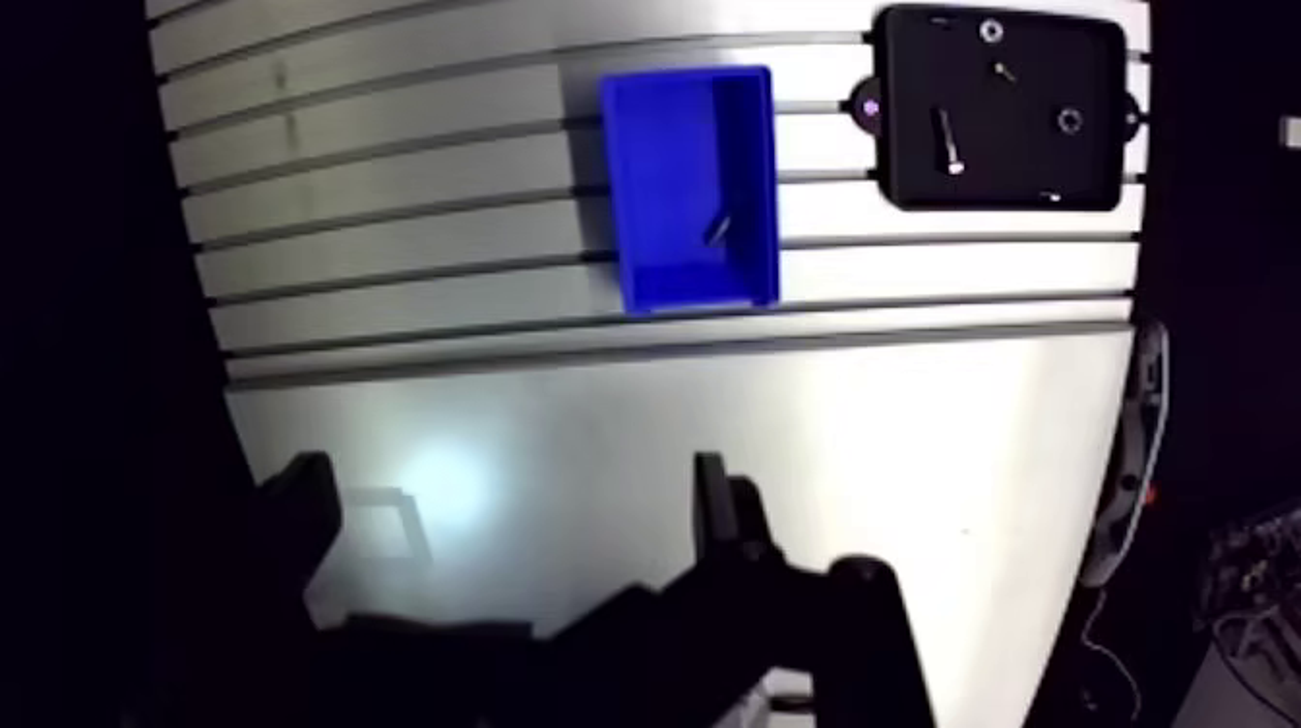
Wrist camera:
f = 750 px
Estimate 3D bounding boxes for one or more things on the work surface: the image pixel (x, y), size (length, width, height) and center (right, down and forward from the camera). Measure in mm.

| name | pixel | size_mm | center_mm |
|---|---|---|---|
| blue plastic bin | [692, 167] | [161, 105, 66] | [27, -116, 484] |

